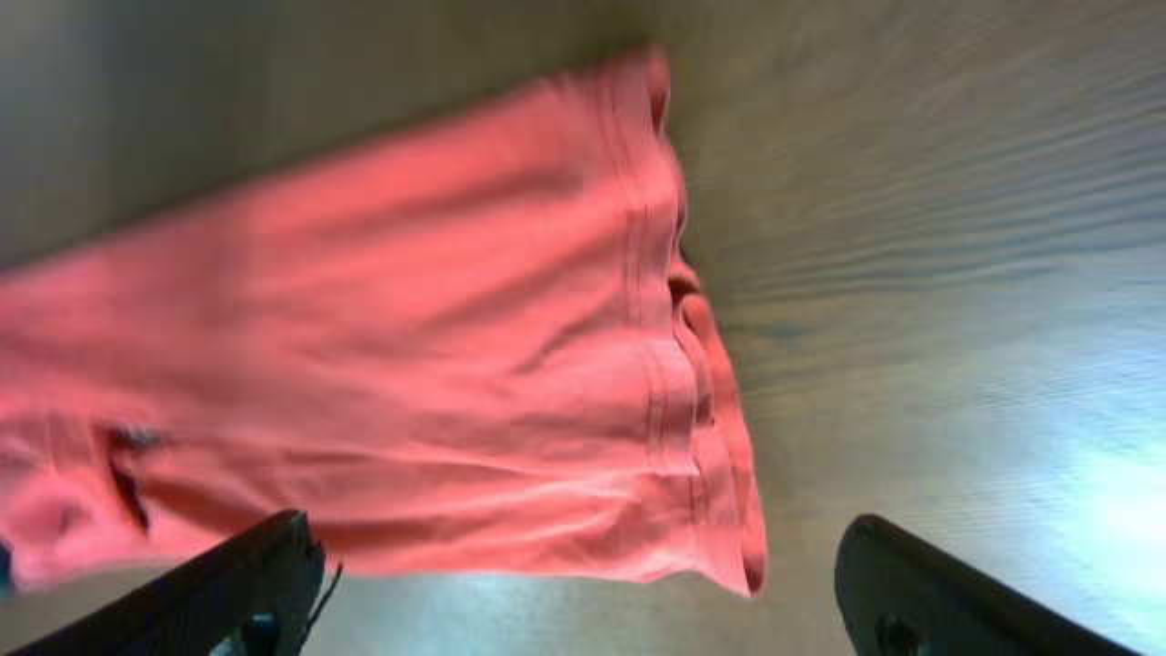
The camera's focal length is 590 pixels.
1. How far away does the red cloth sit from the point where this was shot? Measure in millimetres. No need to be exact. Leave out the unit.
265
